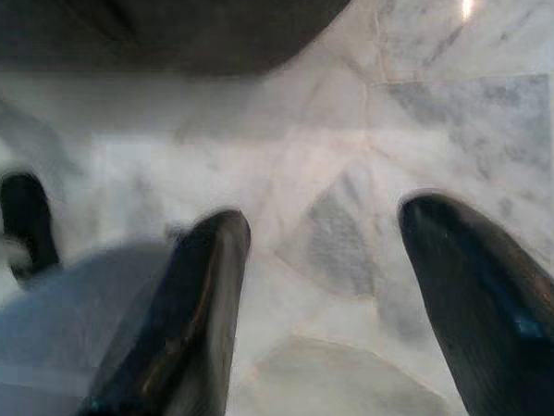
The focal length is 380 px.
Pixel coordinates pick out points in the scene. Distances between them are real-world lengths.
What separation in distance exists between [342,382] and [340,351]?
5.6cm

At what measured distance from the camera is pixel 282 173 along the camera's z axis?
612 mm

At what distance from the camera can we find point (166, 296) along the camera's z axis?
0.200 feet

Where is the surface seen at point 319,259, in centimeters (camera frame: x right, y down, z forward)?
(7.0, 8.5, 62.6)

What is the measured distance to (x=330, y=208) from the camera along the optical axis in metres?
0.62

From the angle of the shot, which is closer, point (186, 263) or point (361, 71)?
point (186, 263)

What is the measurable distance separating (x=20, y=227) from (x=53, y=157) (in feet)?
0.40

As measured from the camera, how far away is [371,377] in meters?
0.65

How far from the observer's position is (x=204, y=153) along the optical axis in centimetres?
60.4

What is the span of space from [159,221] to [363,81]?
0.40 meters

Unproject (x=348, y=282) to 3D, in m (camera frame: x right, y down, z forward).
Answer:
(0.118, 0.122, 0.632)

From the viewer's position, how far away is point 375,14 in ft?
1.94

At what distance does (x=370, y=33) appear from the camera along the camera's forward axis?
1.951 feet

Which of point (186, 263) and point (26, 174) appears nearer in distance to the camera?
point (186, 263)

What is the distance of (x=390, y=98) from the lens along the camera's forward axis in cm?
60.8

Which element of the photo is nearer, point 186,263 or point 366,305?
point 186,263

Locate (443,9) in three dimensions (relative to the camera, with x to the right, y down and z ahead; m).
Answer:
(0.265, -0.316, 0.597)

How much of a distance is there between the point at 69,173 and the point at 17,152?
0.09m

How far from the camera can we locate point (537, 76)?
1.997 feet

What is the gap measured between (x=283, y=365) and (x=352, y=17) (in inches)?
22.82

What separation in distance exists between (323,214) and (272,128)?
0.16m
